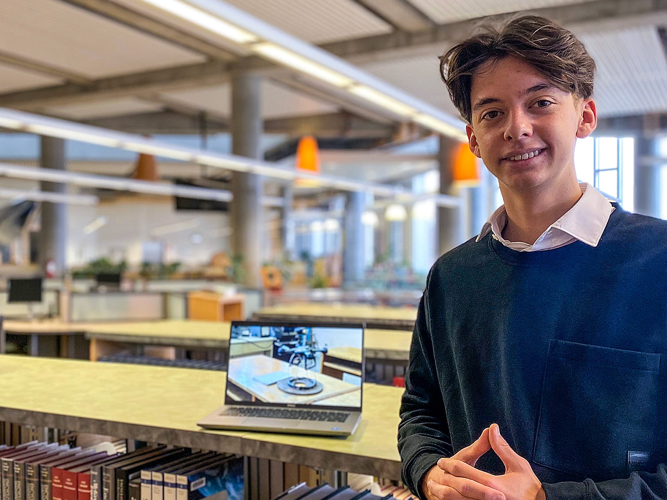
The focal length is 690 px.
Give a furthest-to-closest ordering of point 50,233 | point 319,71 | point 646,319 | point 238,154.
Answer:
point 50,233 > point 238,154 > point 319,71 > point 646,319

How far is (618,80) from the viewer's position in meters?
11.3

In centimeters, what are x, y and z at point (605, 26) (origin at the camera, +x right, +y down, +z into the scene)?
(321, -264, 830)

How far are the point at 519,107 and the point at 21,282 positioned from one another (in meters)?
6.96

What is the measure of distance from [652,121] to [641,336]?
47.6 feet

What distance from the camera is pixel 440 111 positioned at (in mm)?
6684

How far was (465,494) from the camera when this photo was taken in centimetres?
104

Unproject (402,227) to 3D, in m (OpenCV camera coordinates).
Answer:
(2.03, -0.66, 20.59)

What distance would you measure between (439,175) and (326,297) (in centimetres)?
446

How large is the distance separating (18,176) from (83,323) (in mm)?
5114

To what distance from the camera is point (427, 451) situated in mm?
1276

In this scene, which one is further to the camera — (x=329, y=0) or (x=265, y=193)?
(x=265, y=193)

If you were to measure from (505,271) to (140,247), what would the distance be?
67.8 ft

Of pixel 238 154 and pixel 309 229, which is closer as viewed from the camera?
pixel 238 154

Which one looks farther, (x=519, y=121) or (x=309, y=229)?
(x=309, y=229)

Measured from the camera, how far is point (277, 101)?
1329 centimetres

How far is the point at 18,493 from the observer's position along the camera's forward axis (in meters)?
2.10

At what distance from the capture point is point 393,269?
1723 centimetres

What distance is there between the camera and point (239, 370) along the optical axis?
2.01 meters

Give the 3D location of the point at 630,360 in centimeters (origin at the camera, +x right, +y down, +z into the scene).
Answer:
(45, 17, 107)

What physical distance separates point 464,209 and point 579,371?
15.4 m

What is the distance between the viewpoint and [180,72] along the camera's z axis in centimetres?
1110

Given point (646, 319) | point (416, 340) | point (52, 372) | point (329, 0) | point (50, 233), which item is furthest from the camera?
point (50, 233)
